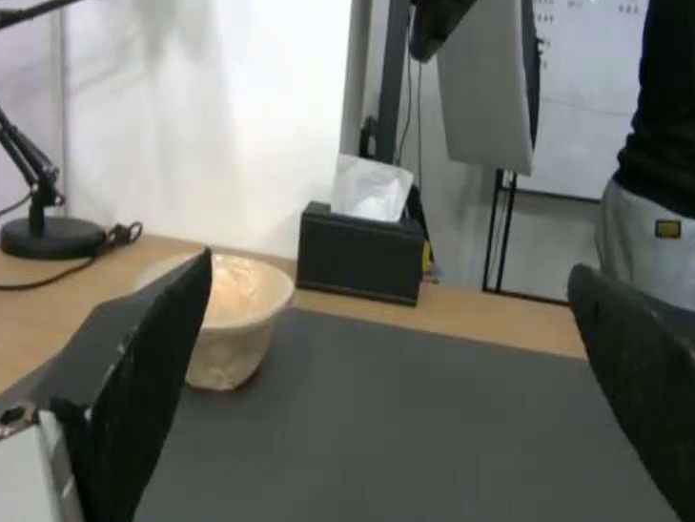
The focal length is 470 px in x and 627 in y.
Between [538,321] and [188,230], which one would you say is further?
[188,230]

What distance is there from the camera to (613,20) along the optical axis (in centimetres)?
245.9

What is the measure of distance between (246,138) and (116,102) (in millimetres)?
251

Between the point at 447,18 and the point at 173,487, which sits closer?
the point at 173,487

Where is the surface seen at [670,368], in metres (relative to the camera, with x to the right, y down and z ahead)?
(0.064, 0.016, 0.090)

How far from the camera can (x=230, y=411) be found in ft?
1.400

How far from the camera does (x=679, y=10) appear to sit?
1054 mm

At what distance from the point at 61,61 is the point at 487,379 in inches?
33.70

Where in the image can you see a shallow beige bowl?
(232, 315)

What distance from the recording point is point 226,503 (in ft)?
1.084

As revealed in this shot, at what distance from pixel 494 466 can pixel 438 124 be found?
2.526 meters

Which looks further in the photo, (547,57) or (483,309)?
(547,57)

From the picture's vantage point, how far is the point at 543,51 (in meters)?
2.515

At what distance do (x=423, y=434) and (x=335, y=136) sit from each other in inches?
20.72

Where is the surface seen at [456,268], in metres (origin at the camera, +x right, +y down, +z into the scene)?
(0.680, 0.036, 2.897)

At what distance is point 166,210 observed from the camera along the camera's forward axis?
35.26 inches

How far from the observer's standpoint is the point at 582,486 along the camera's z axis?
0.396 m

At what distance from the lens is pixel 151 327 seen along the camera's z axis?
0.096 meters
